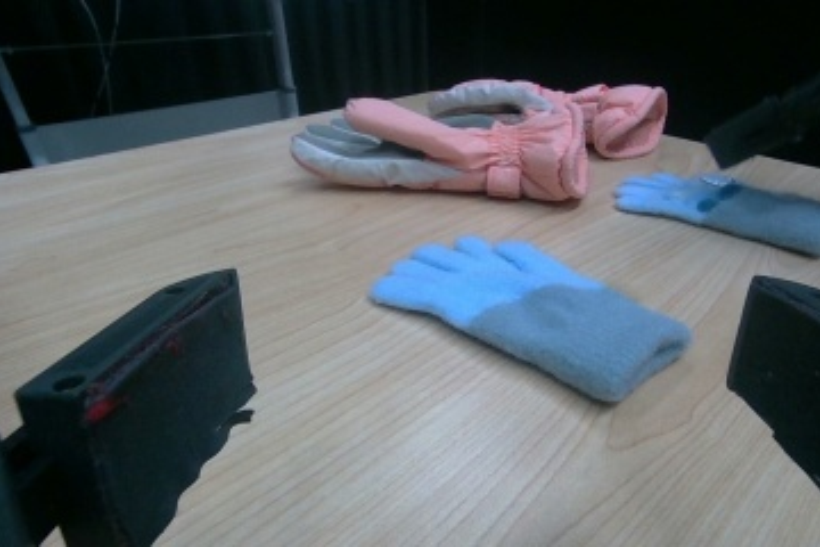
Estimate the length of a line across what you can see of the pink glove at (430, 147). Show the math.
True span ≈ 19.6 cm
Edge pixels: (292, 147), (584, 147)
Apparent span = 584 − 292 = 292 px
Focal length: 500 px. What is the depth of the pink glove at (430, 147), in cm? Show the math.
Depth = focal length × true span ÷ apparent span = 500 × 19.6 ÷ 292 = 33.6 cm
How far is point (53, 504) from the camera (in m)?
0.060
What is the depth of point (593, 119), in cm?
40.4
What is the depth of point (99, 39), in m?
1.345
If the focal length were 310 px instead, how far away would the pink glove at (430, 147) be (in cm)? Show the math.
Depth = focal length × true span ÷ apparent span = 310 × 19.6 ÷ 292 = 20.8 cm
